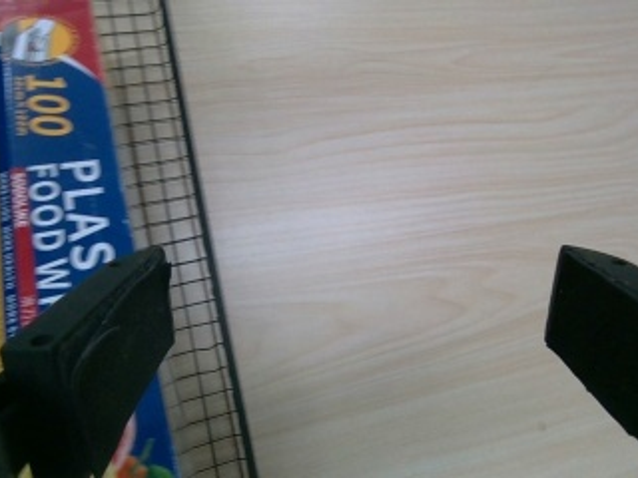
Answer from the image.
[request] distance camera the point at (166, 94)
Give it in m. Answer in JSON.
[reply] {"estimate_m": 0.276}
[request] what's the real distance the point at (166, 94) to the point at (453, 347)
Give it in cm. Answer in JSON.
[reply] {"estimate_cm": 24.9}
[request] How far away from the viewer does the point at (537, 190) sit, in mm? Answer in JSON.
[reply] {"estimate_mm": 328}
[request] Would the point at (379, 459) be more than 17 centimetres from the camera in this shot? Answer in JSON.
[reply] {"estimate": true}
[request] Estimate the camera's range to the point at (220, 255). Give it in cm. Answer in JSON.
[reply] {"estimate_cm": 26.3}
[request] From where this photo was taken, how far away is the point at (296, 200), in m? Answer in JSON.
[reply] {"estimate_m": 0.282}
